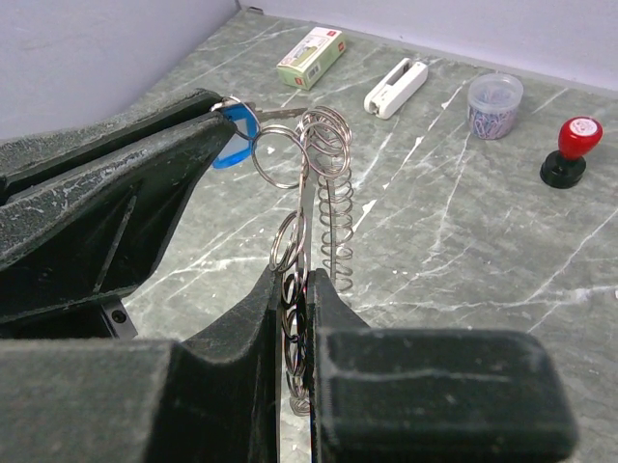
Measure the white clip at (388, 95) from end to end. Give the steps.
True size ≈ 10.3 cm
Endpoints: (371, 113), (421, 63)
Apparent size = sqrt((421 - 371)^2 + (113 - 63)^2) = 71 px
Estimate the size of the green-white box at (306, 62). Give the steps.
True size ≈ 11.9 cm
Endpoints: (286, 84), (336, 30)
Apparent size = sqrt((336 - 286)^2 + (84 - 30)^2) = 74 px
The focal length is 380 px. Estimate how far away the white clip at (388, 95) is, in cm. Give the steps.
Depth = focal length * true size / apparent size = 380 * 10.3 / 71 = 55.1 cm
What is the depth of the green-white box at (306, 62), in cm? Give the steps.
Depth = focal length * true size / apparent size = 380 * 11.9 / 74 = 61.1 cm
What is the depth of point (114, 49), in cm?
65.2
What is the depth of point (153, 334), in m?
0.44
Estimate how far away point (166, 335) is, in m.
0.43
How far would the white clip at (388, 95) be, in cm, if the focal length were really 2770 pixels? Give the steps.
Depth = focal length * true size / apparent size = 2770 * 10.3 / 71 = 401.8 cm
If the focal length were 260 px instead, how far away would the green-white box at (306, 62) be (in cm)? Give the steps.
Depth = focal length * true size / apparent size = 260 * 11.9 / 74 = 41.8 cm
